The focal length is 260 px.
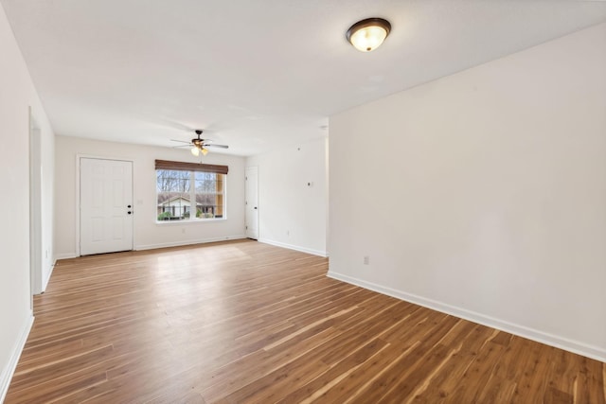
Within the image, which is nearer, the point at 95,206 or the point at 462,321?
the point at 462,321

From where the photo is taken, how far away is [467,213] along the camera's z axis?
277 centimetres

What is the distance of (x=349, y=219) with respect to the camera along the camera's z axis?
3920mm

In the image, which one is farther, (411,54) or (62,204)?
(62,204)

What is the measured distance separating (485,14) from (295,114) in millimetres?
2610

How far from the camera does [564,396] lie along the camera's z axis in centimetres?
171

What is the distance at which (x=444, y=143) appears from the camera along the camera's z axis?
293 cm

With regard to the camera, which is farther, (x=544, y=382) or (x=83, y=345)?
(x=83, y=345)

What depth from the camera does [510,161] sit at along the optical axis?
249 cm

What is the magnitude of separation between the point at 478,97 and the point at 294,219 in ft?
14.9

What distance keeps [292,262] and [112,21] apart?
425 cm

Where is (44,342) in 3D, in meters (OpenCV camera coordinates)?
(-2.28, 1.25, 2.33)

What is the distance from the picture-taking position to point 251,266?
488 cm

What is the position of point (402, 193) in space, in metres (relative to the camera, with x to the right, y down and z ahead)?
(1.25, -0.11, 3.30)

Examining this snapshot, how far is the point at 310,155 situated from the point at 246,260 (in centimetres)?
269

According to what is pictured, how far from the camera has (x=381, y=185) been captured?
3.53m

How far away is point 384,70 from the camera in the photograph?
2.73m

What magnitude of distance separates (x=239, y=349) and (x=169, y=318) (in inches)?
41.5

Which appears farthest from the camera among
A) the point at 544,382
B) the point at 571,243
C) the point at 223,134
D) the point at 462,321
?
the point at 223,134

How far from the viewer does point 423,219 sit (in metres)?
3.11

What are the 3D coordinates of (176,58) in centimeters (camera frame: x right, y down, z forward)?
(-118, -135, 246)

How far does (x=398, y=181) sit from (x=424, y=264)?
106 cm

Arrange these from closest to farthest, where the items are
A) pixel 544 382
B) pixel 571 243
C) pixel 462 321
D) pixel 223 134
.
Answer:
pixel 544 382 → pixel 571 243 → pixel 462 321 → pixel 223 134
